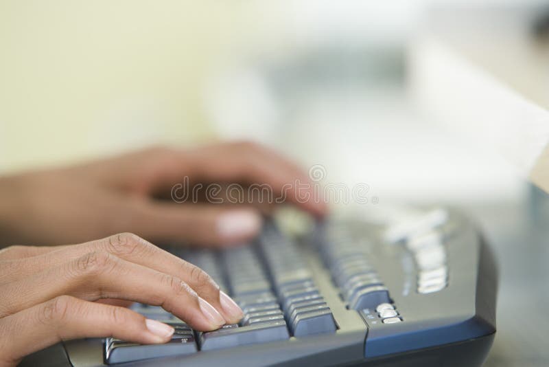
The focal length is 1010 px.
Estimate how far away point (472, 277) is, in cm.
44.1
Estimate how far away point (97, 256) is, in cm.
42.2
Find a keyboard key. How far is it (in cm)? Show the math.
Position in the image: (151, 350)
Edges: (105, 354), (194, 339)
Span in pixels = sqrt((194 - 105)^2 + (354 - 339)^2) = 90 px
Physical span ≈ 3.6 cm
Depth = focal length * physical span / span in pixels = 1010 * 3.6 / 90 = 40.4 cm
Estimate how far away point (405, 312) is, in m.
0.418
